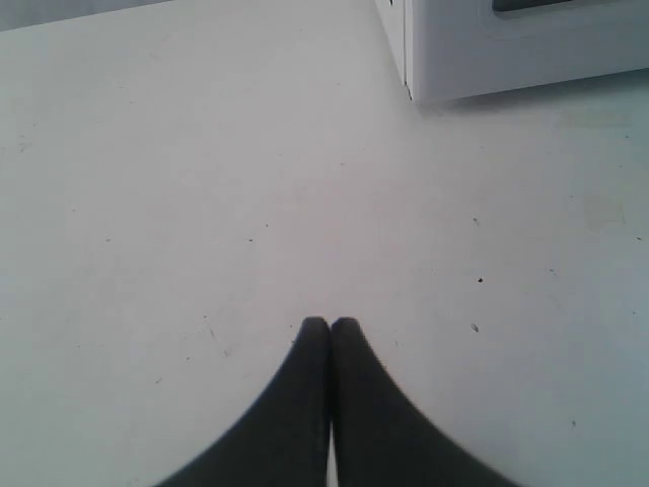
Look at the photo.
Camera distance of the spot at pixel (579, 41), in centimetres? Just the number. 39.9
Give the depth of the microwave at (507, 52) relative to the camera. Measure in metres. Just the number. 0.399
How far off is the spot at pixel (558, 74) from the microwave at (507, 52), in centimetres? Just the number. 5.2
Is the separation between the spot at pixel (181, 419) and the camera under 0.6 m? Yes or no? Yes
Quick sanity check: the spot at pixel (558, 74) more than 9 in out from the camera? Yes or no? Yes
